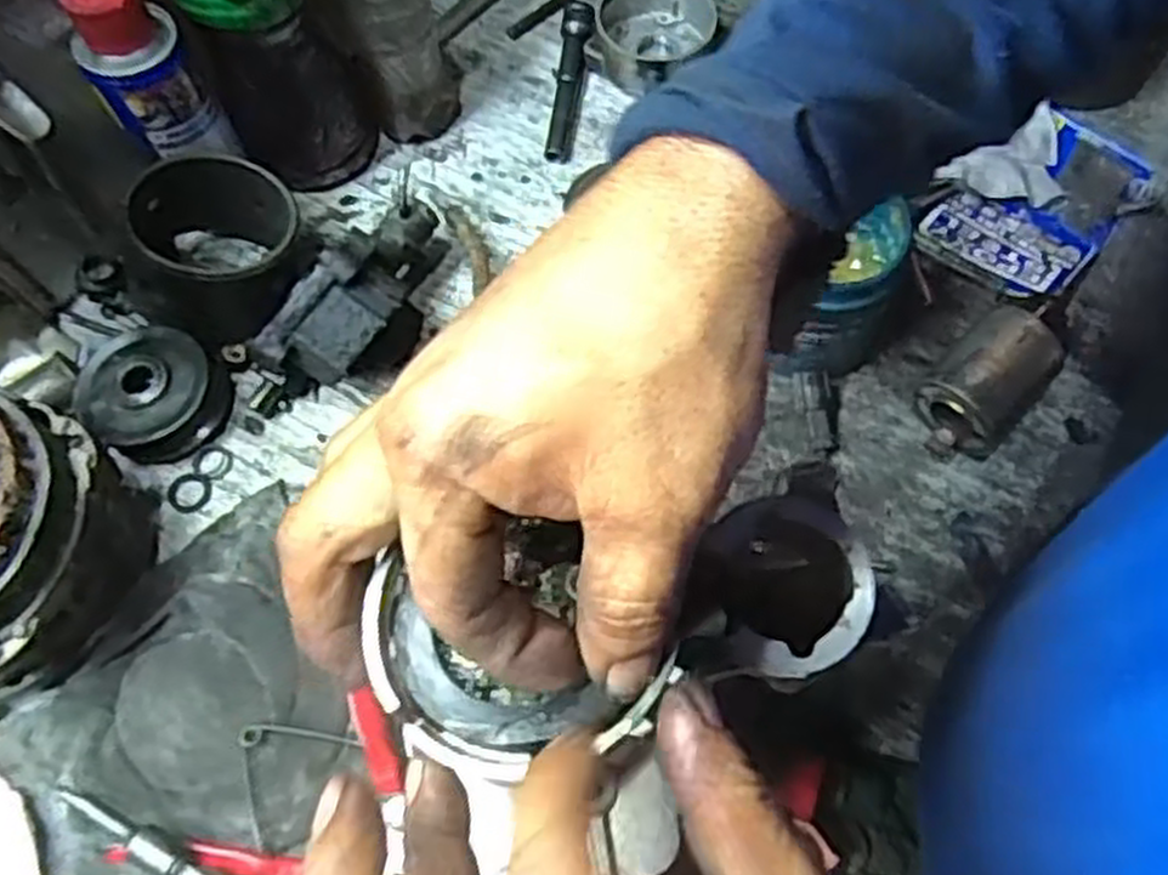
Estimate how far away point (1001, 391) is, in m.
0.527
